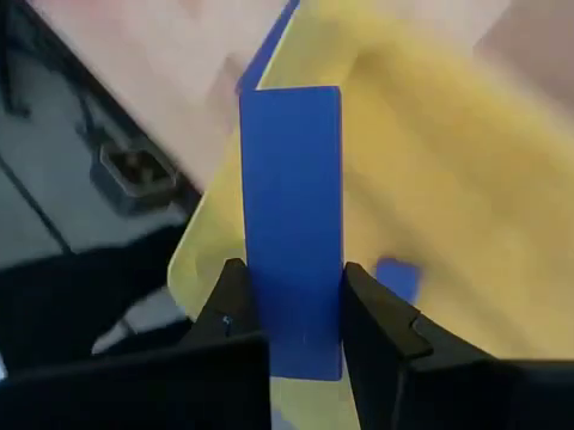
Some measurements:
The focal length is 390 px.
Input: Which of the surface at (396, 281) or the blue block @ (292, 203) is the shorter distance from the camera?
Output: When the surface at (396, 281) and the blue block @ (292, 203) are compared by distance to the camera, the closer is the blue block @ (292, 203).
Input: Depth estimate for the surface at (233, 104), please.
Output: From where the picture was taken, the surface at (233, 104) is about 267 mm away.
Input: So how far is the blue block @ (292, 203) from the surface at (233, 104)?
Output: As the crow flies, the blue block @ (292, 203) to the surface at (233, 104) is 194 mm.
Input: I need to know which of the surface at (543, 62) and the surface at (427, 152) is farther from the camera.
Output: Measured from the camera, the farther of the surface at (543, 62) and the surface at (427, 152) is the surface at (427, 152).
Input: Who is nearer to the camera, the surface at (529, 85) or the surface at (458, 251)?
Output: Checking the surface at (529, 85) against the surface at (458, 251), the one with less depth is the surface at (529, 85).
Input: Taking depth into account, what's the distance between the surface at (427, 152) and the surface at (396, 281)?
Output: The vector from the surface at (427, 152) to the surface at (396, 281) has a length of 75 mm.
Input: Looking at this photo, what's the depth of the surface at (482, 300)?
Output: The surface at (482, 300) is at a depth of 213 mm.
